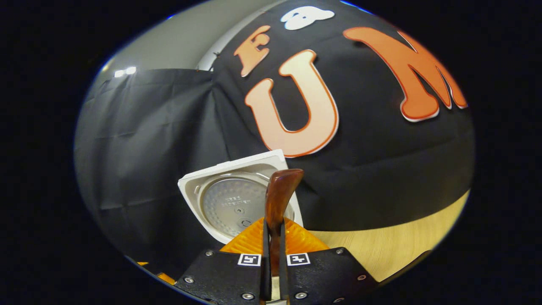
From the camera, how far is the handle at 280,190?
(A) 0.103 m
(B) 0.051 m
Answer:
(A) 0.103 m
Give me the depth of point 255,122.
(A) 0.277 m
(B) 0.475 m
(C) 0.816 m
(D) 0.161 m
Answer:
(B) 0.475 m
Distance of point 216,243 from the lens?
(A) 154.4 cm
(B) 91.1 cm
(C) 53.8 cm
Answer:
(C) 53.8 cm
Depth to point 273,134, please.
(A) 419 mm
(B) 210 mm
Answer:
(A) 419 mm
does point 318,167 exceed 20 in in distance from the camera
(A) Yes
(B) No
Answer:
(B) No
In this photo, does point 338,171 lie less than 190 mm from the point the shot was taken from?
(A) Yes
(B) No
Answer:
(B) No
